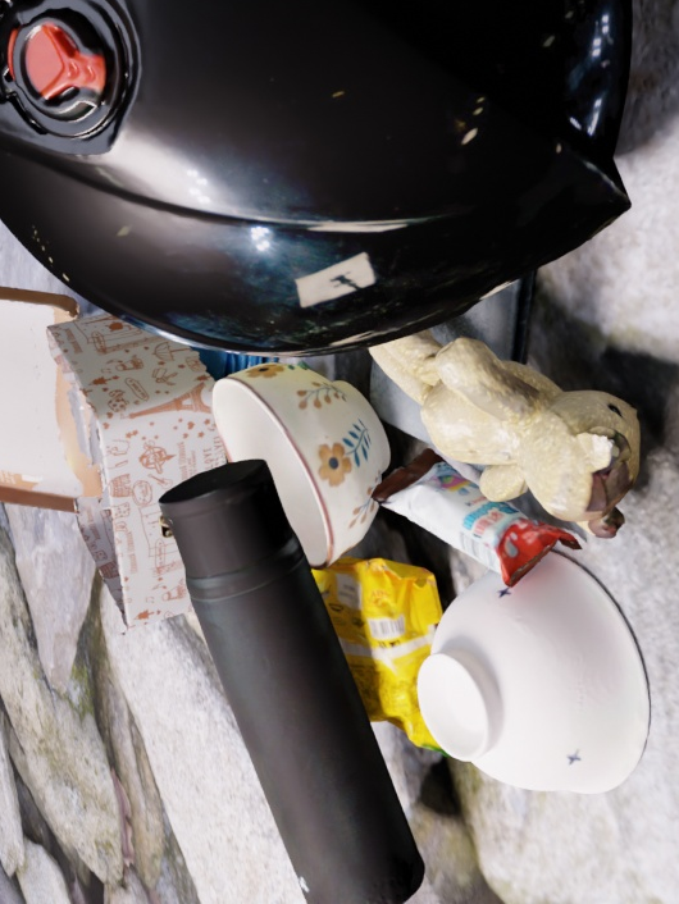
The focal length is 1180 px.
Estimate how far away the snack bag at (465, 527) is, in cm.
55.1
